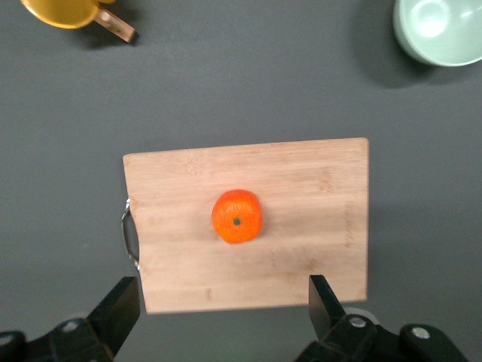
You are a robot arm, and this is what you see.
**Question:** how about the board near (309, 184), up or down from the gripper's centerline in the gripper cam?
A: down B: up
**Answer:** B: up

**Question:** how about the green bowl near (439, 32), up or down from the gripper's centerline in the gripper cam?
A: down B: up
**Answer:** B: up

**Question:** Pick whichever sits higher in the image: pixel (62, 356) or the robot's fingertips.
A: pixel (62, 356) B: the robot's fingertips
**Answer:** B: the robot's fingertips

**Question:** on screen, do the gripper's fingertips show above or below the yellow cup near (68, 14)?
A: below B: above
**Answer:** A: below

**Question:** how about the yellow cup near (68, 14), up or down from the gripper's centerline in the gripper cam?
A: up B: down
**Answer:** A: up

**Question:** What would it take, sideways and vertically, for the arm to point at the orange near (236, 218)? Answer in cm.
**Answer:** Right: 0.2 cm, up: 0.5 cm.

